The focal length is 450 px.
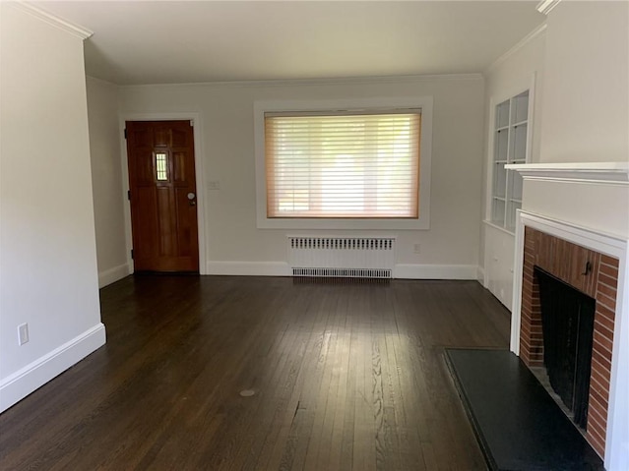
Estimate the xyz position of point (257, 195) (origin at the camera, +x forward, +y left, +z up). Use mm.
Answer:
(5468, 697, 493)

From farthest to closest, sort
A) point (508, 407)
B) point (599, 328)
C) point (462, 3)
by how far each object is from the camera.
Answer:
1. point (462, 3)
2. point (508, 407)
3. point (599, 328)

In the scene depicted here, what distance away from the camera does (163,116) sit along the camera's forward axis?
17.8 ft

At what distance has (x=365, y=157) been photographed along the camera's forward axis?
17.3 ft

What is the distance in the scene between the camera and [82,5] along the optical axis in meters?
2.76

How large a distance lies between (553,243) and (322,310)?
7.35ft

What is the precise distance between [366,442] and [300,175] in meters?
3.68

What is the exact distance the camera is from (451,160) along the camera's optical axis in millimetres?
5150

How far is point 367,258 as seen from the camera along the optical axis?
5.41 metres

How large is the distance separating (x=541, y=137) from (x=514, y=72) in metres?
1.35

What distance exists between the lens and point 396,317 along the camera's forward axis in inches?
160

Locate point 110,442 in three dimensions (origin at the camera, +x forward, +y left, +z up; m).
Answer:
(2.23, 1.02, -1.03)

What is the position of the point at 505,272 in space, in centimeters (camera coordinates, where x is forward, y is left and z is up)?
(422, -180, -35)

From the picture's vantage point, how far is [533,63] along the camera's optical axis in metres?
3.53

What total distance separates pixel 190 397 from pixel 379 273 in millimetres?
3213

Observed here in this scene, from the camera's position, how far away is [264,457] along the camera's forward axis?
2.11 meters

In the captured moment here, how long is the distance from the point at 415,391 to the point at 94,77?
459 centimetres

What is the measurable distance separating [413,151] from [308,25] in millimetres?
2417

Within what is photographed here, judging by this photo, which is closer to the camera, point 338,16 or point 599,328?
point 599,328

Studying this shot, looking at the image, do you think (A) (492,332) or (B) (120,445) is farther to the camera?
(A) (492,332)

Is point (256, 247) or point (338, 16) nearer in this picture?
point (338, 16)

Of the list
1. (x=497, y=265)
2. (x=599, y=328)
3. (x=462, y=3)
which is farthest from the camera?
(x=497, y=265)

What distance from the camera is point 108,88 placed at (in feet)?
17.2
